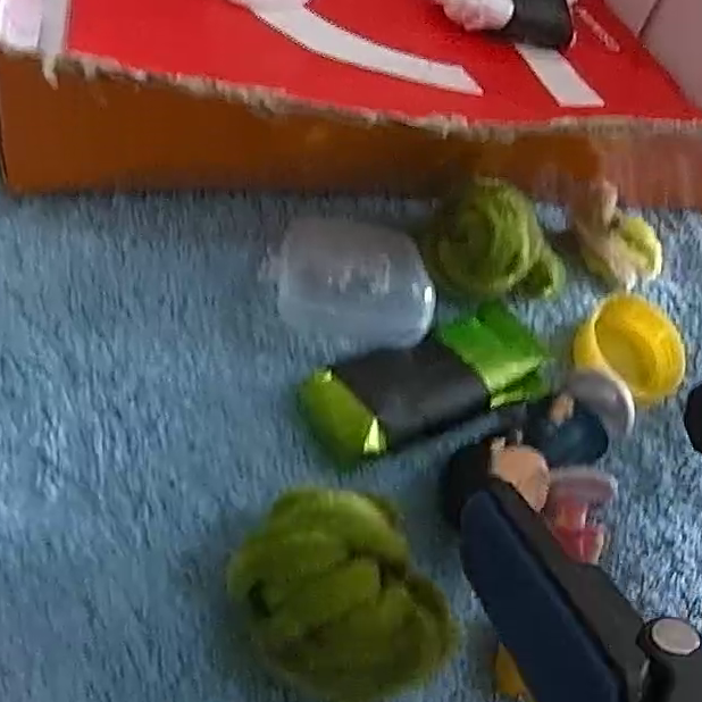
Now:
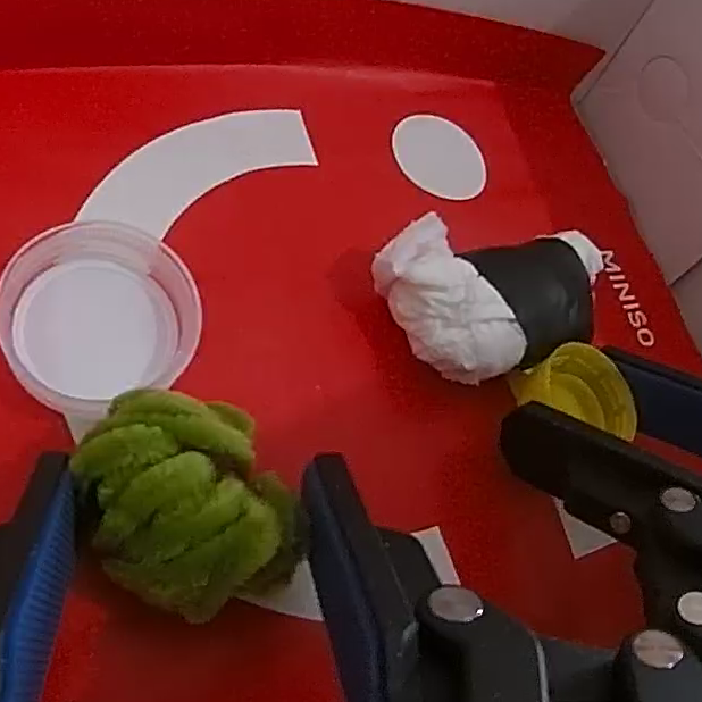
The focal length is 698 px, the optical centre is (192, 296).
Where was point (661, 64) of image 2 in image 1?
out of view
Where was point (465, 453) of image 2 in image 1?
[476, 50]
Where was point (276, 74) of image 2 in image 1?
out of view
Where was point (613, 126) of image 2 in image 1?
out of view
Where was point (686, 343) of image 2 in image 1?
[649, 59]
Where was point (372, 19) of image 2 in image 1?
out of view
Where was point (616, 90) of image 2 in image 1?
out of view
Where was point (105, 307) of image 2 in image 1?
out of view
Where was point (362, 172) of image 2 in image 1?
out of view
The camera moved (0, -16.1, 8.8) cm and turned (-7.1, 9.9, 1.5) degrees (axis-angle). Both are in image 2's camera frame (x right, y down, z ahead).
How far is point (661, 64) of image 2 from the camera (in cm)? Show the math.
In image 1: out of view, so can't triangulate
Estimated depth ≈ 19.2 cm
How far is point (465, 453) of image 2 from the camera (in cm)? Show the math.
In image 1: (476, 50)
Lens distortion: too large to triangulate
Estimated depth ≈ 15.0 cm
